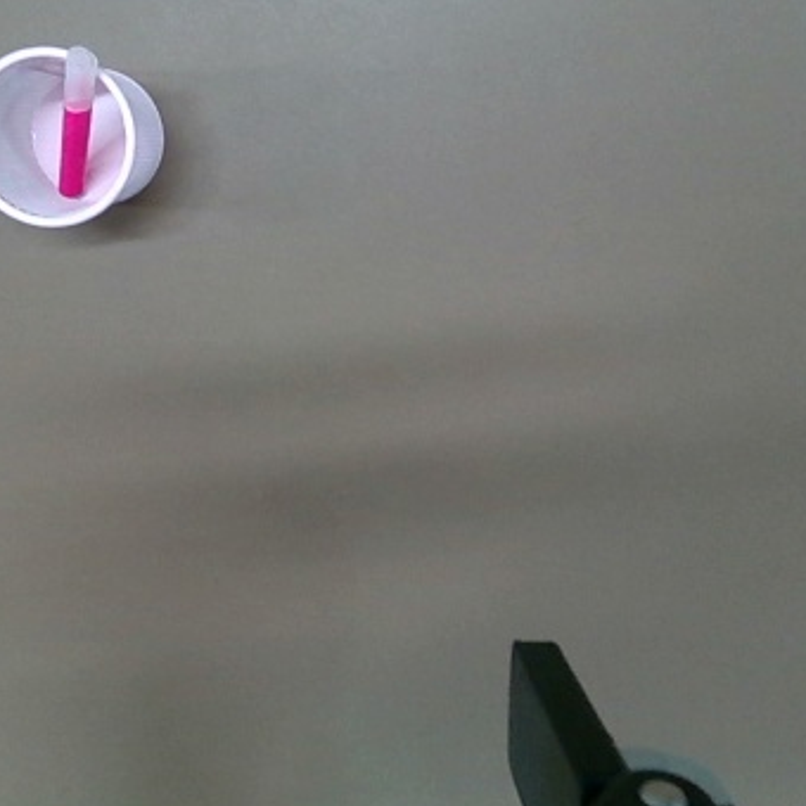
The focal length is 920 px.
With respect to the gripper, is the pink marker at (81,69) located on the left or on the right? left
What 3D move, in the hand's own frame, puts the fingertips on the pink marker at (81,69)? 9.7 centimeters left, 15.5 centimeters up and 29.8 centimeters forward.
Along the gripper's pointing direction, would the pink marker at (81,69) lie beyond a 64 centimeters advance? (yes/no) No.
